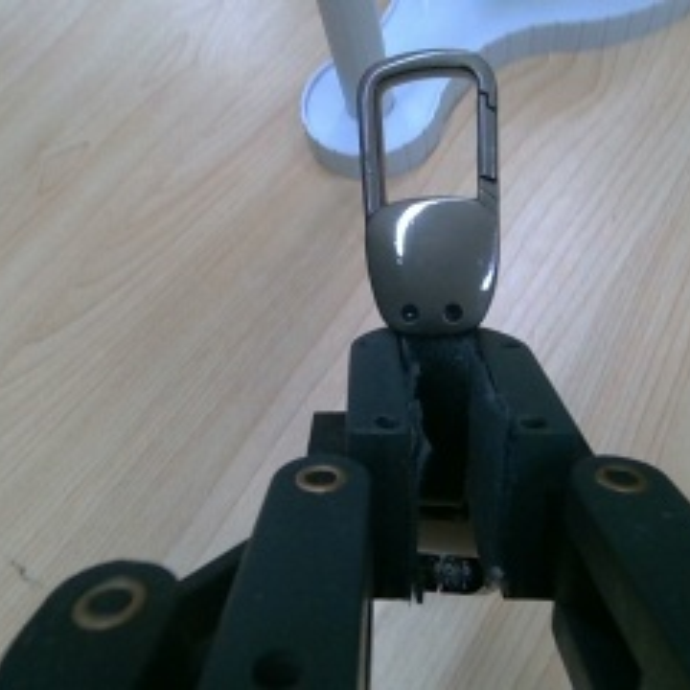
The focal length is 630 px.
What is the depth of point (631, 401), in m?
0.212
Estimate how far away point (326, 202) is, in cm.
25.7
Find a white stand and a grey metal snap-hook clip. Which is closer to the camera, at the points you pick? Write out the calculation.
White stand: pixel (513, 30), depth ≈ 25.8 cm
Grey metal snap-hook clip: pixel (432, 237), depth ≈ 10.8 cm
Compare the depths: 10.8 < 25.8
Answer: grey metal snap-hook clip
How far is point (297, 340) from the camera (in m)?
0.237
